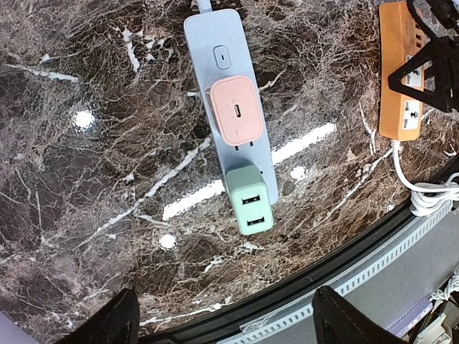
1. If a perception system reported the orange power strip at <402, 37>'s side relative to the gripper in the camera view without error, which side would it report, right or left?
right
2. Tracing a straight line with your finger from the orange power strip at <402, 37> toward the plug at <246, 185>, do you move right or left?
left
